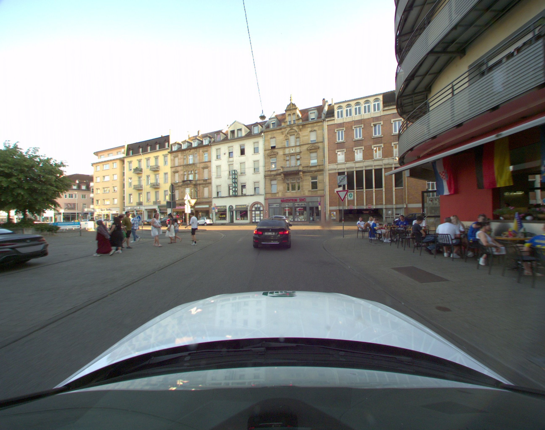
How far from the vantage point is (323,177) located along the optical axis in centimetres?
3305

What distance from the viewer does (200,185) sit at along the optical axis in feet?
139

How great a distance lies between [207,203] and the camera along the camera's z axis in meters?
41.7

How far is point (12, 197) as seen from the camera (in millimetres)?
14716

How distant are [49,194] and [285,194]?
27.4m

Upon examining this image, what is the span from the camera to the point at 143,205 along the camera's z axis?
160 feet

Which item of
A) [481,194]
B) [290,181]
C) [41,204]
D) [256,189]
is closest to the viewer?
[481,194]

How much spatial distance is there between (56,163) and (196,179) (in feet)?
86.0

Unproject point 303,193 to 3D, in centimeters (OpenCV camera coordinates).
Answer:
(461, -344, 3422)

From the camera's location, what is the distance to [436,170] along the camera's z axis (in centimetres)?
828

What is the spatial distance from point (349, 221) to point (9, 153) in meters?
36.9

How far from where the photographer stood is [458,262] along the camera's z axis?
5.89 m

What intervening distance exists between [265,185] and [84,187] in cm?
7062

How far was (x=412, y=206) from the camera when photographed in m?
28.4

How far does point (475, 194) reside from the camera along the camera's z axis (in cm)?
696

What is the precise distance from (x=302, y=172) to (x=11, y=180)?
3032cm

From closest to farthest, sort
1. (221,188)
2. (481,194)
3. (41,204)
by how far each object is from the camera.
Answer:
1. (481,194)
2. (41,204)
3. (221,188)

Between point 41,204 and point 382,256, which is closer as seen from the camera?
point 382,256

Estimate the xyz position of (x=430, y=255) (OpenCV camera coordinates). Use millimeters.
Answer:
(5234, 1391, 6944)

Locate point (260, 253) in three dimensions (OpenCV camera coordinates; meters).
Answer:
(-0.64, 1.60, 8.41)

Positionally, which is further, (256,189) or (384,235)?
(256,189)

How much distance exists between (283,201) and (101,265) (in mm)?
29526

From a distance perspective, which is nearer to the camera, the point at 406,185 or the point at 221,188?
the point at 406,185
